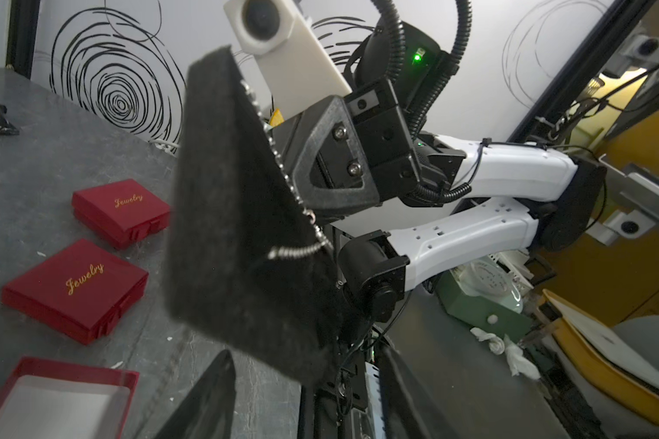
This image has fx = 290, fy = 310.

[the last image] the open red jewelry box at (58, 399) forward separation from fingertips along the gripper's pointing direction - 72 mm
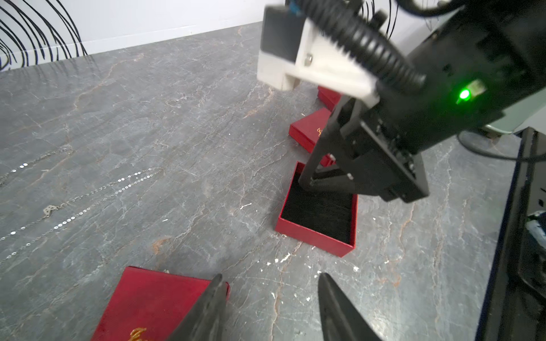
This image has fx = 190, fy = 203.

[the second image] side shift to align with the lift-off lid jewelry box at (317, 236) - 49 mm to the right
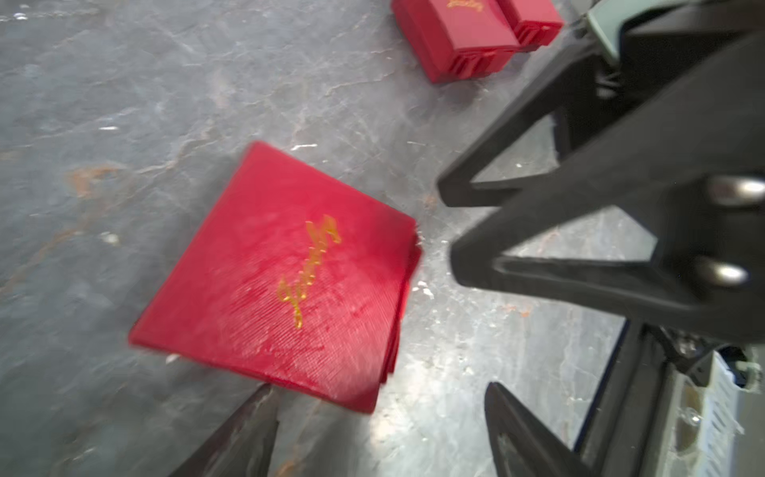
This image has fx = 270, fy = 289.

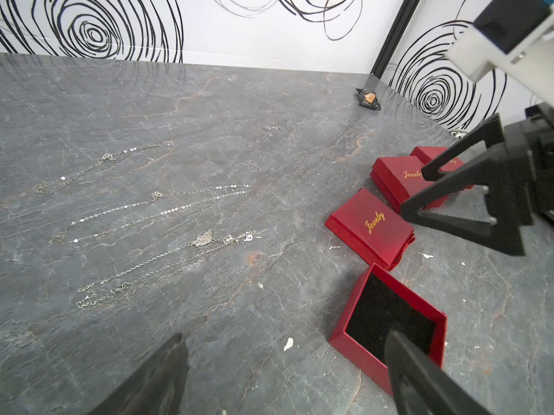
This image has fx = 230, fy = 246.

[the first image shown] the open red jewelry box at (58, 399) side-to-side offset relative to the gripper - 195 mm to the left
